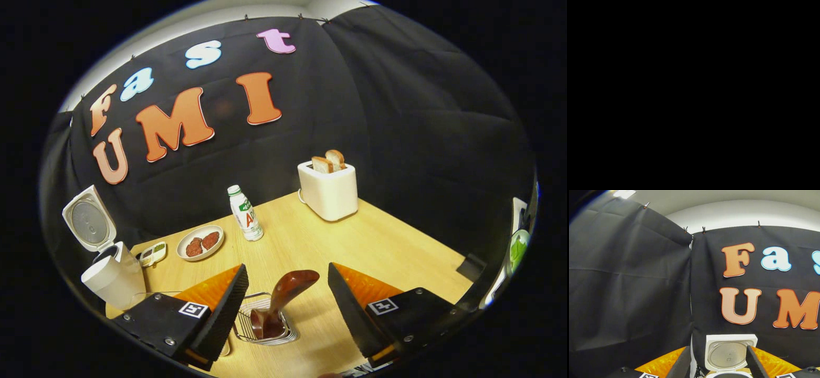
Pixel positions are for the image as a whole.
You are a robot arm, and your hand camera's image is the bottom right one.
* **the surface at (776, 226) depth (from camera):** 733 mm
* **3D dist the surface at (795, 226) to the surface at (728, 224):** 673 mm
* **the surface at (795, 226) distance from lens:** 668 mm
